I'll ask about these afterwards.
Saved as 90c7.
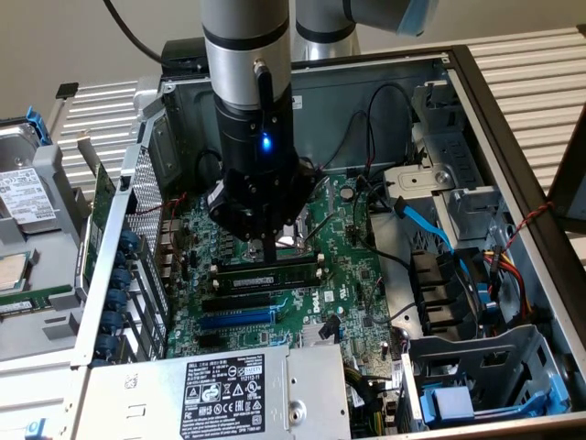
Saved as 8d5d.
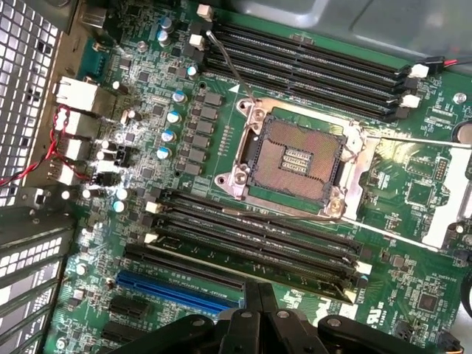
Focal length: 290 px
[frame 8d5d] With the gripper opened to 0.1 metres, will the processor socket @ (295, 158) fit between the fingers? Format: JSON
{"result": true}
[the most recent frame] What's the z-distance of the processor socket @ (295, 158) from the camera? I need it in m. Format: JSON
{"result_m": 0.209}
